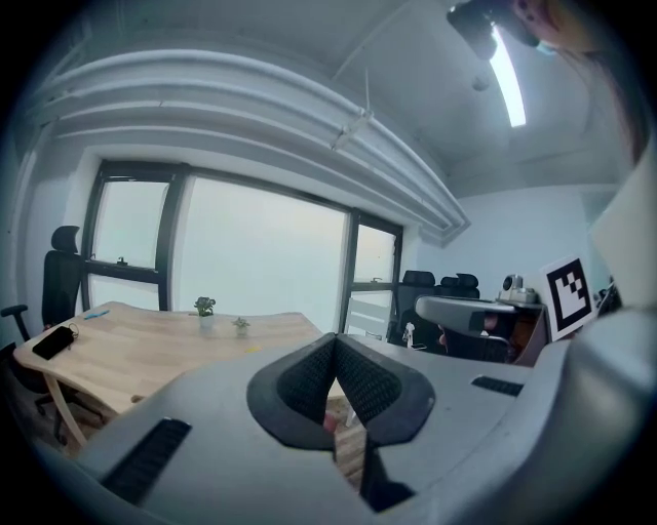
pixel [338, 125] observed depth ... 0.8 m
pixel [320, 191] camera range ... 1.3 m
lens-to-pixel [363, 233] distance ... 1.8 m
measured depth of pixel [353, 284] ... 1.7 m
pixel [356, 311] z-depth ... 1.3 m
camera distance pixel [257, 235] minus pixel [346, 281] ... -0.4 m
